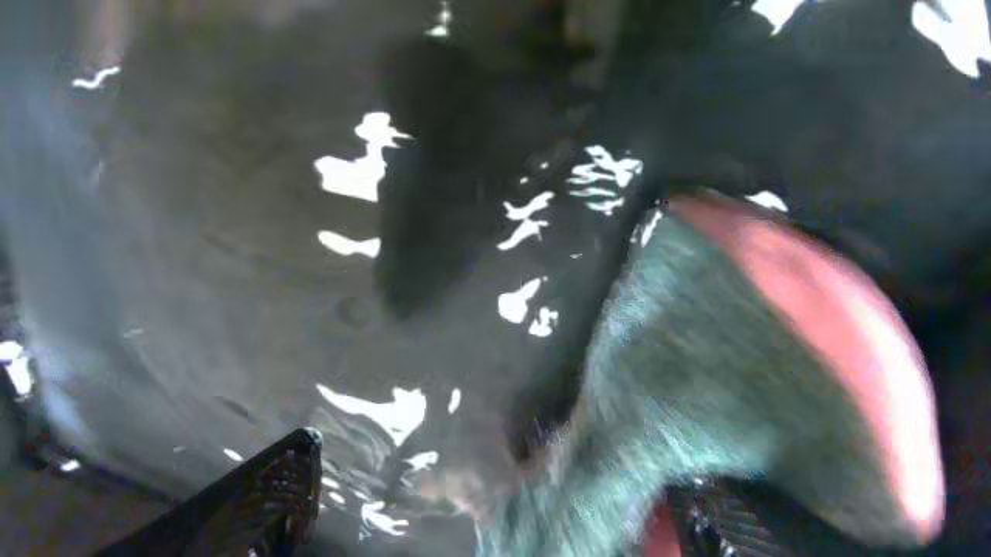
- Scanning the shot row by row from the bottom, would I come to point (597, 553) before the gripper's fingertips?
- Yes
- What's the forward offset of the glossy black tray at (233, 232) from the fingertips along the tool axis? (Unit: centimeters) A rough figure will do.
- 3 cm
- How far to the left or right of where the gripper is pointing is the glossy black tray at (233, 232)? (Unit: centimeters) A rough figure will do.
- Left: 5 cm
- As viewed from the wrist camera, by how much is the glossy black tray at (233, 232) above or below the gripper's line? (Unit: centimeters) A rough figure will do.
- Up: 3 cm
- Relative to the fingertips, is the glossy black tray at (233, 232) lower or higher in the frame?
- Higher
